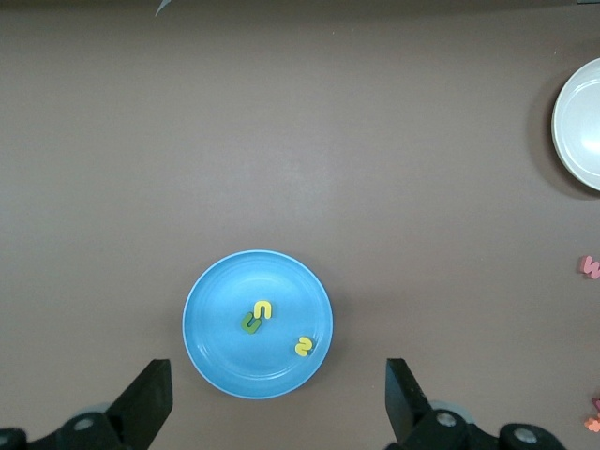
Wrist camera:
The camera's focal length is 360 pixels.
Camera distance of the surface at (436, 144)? approximately 51.8 cm
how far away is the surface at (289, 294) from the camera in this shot approximately 50.2 cm
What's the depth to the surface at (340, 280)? approximately 51.0 cm
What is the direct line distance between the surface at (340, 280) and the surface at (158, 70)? approximately 38.6 cm
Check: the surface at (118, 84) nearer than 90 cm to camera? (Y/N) Y
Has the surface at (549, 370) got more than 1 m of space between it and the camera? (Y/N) N
